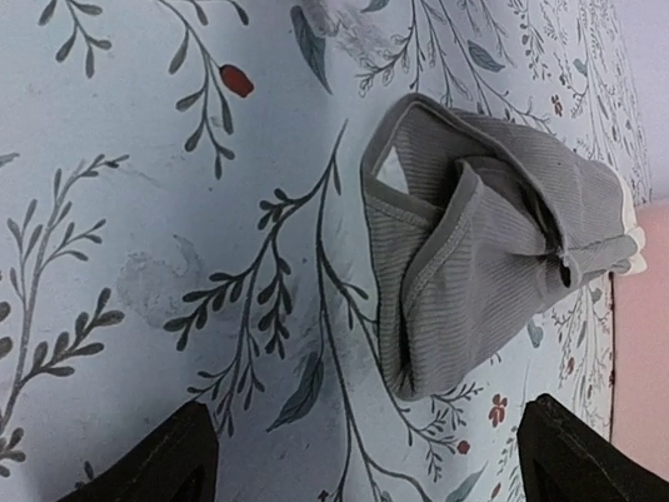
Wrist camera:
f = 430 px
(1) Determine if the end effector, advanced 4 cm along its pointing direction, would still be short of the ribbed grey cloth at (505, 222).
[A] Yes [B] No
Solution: [A] Yes
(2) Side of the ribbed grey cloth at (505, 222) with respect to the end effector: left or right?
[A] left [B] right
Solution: [B] right
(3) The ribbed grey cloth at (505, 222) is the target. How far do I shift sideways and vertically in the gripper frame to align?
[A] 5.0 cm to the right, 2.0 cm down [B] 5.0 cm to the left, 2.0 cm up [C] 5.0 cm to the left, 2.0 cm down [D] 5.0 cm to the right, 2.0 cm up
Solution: [D] 5.0 cm to the right, 2.0 cm up
